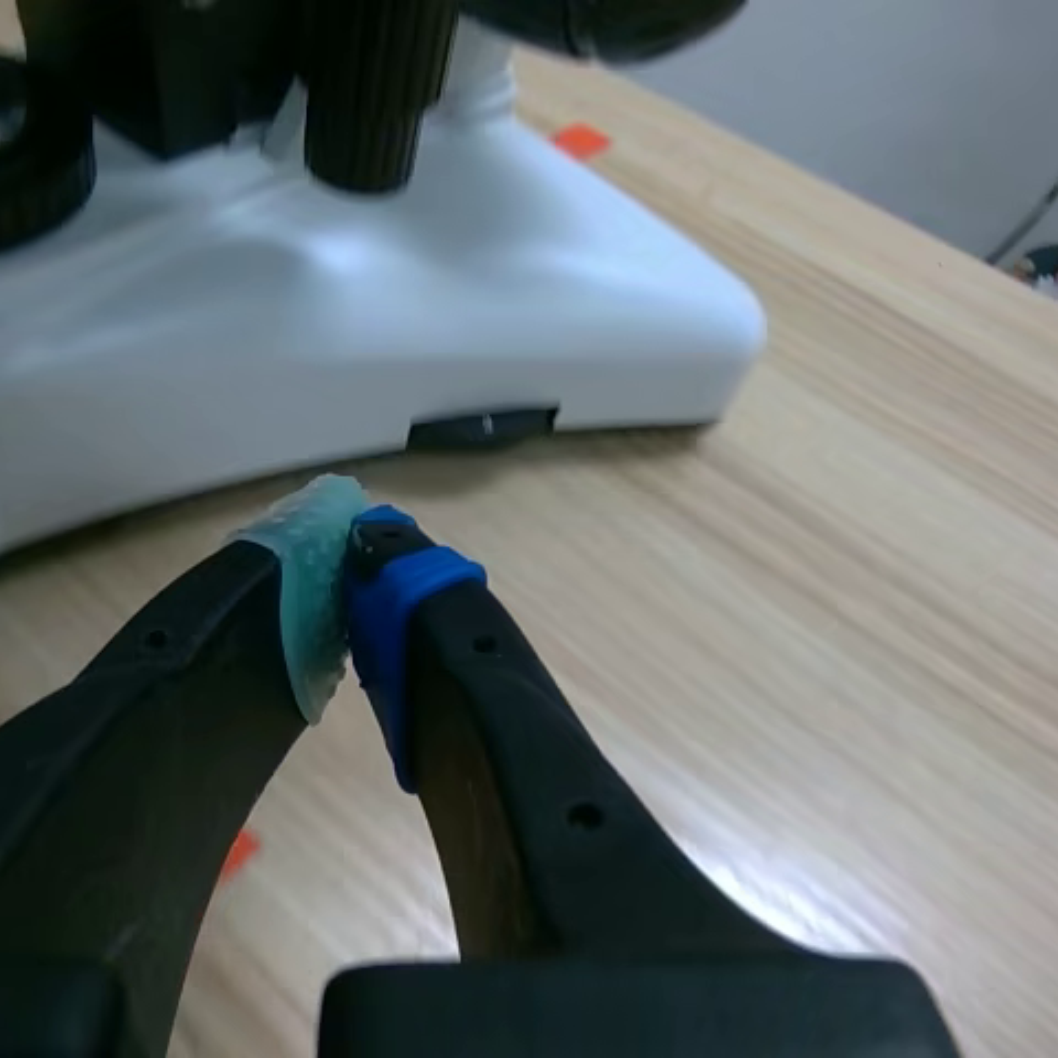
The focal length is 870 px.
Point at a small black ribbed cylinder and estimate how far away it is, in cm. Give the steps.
Pixel: (378, 54)
Opposite edges: (309, 96), (437, 96)
Size in the image = 437 - 309 = 128 px
Actual size ~ 2.3 cm
Depth = focal length * actual size / size in the image = 870 * 2.3 / 128 = 15.6 cm
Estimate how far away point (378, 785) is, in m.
0.182
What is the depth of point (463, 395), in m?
0.221
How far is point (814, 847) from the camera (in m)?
0.190
